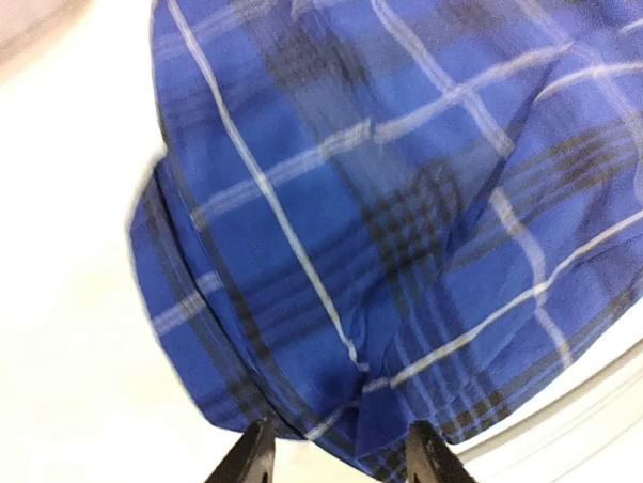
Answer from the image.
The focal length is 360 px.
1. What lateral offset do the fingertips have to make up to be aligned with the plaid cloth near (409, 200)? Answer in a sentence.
Laterally, the plaid cloth lies away from the gripper tips by 1.4 inches to the right.
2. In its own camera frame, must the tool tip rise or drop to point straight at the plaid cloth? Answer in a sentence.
To aim directly at the plaid cloth, the end effector must shift, in its own camera frame, up.
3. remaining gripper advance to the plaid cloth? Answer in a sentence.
The forward offset of the plaid cloth from the gripper's fingertips along the approach axis is 4.3 inches.
